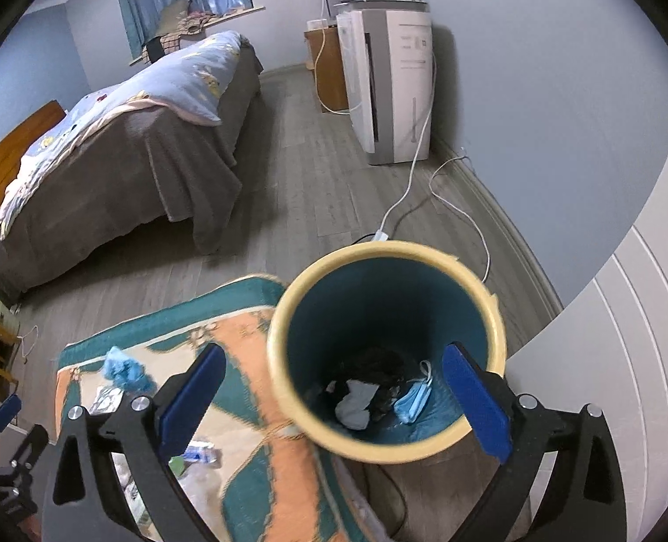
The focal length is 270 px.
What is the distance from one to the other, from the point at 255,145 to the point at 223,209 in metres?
0.566

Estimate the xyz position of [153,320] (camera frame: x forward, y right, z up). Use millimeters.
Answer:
(343, -277, -75)

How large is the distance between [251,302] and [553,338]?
438 millimetres

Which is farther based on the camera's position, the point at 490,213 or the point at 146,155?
the point at 490,213

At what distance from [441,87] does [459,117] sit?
5.68 inches

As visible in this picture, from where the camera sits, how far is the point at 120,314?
0.669 meters

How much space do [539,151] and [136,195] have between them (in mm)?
1019

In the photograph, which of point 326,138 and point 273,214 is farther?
point 326,138

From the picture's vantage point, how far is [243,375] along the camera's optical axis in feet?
0.943

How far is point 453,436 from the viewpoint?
0.196 m

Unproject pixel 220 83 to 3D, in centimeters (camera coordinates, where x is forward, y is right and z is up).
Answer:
(77.8, -42.9, 71.5)

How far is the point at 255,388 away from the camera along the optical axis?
0.903 feet

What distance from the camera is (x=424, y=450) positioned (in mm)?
193

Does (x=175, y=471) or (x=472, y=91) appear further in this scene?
(x=472, y=91)

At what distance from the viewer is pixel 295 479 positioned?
0.210m

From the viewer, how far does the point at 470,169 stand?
731mm

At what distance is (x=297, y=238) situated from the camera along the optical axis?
2.444ft

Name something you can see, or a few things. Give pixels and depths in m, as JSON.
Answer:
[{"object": "white scrap", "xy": [357, 402], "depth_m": 0.416}, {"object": "blue face mask", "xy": [412, 400], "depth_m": 0.423}, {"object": "bin", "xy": [294, 393], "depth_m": 0.246}]
